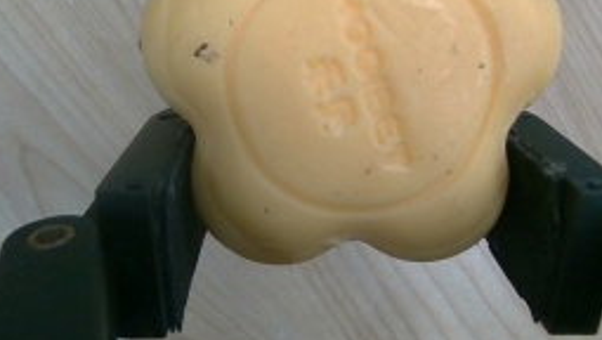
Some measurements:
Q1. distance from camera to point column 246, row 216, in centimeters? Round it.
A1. 7 centimeters

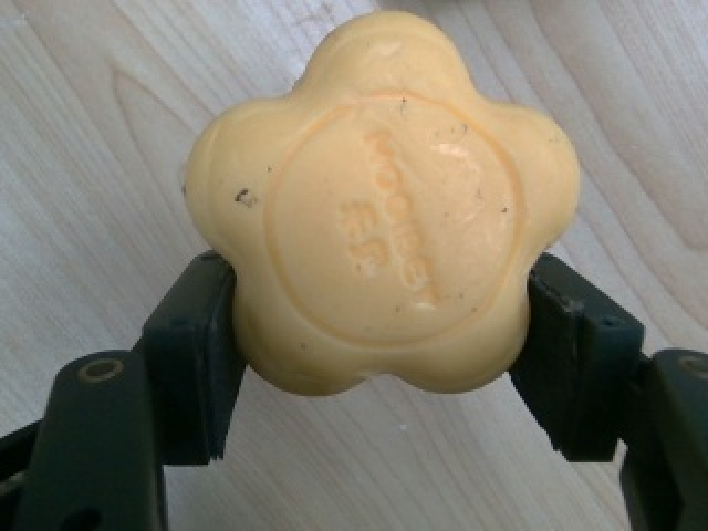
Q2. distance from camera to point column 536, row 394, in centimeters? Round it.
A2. 8 centimeters

